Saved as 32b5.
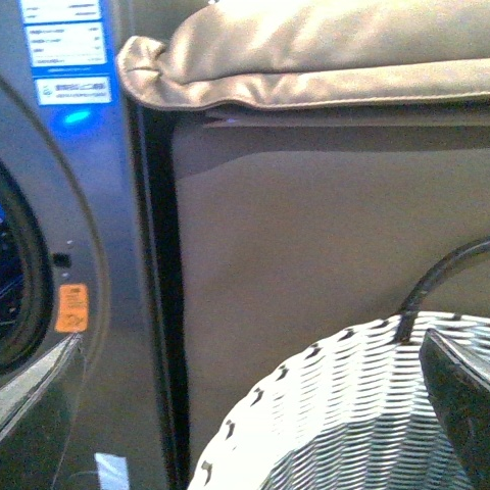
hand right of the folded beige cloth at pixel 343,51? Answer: no
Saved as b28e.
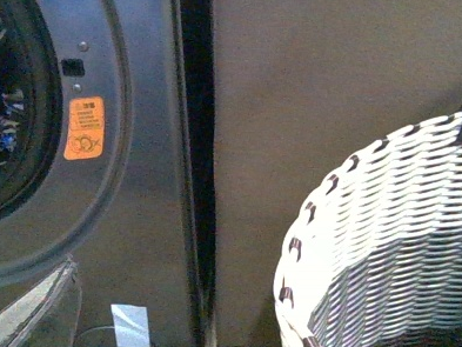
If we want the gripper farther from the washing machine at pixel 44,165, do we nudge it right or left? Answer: right
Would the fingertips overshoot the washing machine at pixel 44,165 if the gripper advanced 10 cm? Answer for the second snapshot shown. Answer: no
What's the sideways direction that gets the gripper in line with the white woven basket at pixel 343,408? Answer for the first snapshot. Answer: right
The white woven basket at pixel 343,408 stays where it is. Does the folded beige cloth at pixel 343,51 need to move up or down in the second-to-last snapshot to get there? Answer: down
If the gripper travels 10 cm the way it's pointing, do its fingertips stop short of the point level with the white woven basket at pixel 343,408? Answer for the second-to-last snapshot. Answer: yes
